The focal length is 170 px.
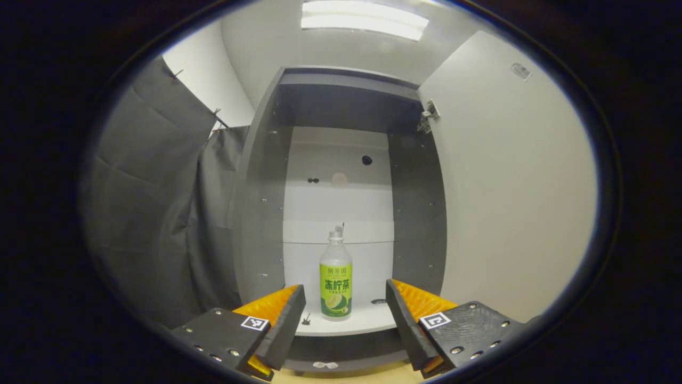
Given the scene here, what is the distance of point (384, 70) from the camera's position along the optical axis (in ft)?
5.534

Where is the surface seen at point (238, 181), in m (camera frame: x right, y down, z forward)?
(-0.155, -0.021, 0.222)

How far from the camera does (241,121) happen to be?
6.593 feet

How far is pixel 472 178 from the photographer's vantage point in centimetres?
23.2

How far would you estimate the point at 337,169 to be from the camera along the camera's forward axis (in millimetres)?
570

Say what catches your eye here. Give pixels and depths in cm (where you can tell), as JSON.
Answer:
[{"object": "pale cap", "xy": [336, 236], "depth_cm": 31.4}, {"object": "dark grey cabinet", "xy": [256, 213], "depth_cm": 26.9}, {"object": "tall pale cabinet door", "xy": [511, 181]}]

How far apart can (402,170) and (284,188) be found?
14.86 inches

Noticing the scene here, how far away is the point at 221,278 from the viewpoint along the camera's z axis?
645mm

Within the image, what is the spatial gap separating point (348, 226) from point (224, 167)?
0.935 metres

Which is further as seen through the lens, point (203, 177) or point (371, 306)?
point (203, 177)

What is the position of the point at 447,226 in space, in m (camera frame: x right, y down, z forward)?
(0.215, 0.074, 0.291)

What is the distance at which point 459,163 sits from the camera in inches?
10.43

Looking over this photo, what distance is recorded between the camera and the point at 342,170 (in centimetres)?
57.3

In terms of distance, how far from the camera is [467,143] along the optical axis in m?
0.238

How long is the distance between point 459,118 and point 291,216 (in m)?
0.526

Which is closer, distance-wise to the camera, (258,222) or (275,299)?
(275,299)

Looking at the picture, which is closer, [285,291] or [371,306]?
[285,291]

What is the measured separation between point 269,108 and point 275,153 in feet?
0.435
